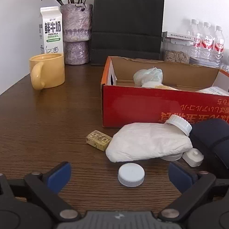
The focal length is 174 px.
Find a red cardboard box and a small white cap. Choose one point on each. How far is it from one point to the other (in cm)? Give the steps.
Red cardboard box: at (167, 112), depth: about 25.8 cm
Small white cap: at (131, 174), depth: about 18.4 cm
Offset in the image plane: about 9.4 cm
Depth offset = 25.8 - 18.4 = 7.4 cm
Total distance = sqrt(offset in the image plane^2 + depth offset^2) = sqrt(9.4^2 + 7.4^2) = 12.0 cm
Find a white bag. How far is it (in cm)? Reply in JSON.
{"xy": [149, 142], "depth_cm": 21.8}
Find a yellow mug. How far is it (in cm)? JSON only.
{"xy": [48, 72], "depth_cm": 39.4}
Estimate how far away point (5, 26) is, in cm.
61.5
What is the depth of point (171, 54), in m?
0.602
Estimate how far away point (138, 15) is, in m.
0.538
